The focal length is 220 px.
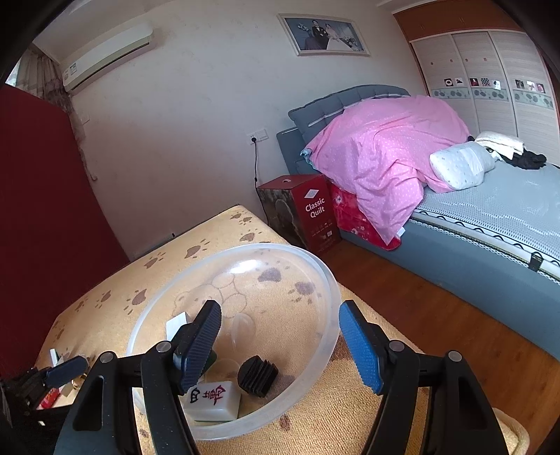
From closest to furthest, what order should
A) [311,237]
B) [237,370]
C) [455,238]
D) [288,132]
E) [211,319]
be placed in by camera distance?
1. [211,319]
2. [237,370]
3. [455,238]
4. [311,237]
5. [288,132]

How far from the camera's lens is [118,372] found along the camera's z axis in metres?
0.06

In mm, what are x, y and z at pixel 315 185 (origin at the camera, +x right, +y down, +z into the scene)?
(220, -394, 1332)

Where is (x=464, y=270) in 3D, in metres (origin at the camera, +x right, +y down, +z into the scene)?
(0.793, 0.100, 0.684)

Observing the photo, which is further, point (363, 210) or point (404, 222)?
point (363, 210)

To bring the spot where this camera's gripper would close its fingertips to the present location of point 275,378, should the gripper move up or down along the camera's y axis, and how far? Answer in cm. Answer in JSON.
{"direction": "down", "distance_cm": 6.5}

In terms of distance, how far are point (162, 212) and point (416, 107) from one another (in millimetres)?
2091

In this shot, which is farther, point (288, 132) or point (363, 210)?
point (288, 132)

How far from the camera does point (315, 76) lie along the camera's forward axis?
5.131 ft

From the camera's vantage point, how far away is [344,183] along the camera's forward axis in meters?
1.22

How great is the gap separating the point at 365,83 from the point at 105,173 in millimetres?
2690

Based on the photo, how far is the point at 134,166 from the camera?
1268 mm

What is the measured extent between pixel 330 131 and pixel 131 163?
1.52 m

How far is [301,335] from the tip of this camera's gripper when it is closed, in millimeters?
62

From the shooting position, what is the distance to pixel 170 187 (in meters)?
1.45

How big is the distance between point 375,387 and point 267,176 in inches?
70.02

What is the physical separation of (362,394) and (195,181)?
1.68 m

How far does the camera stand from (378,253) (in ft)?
3.96

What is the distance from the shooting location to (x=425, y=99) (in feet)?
4.14

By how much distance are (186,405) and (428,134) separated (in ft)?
4.64

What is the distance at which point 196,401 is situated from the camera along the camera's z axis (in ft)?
0.38

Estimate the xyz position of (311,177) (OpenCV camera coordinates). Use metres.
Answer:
(0.198, -0.462, 1.373)

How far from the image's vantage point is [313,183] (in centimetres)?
132.5

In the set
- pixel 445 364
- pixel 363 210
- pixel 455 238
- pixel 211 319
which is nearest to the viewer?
pixel 445 364

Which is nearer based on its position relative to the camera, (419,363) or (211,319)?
(419,363)

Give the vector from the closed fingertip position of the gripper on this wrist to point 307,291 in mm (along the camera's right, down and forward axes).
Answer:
(25, 9, 88)

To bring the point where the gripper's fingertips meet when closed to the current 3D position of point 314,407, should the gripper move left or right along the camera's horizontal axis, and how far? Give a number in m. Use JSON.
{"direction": "right", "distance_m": 0.021}
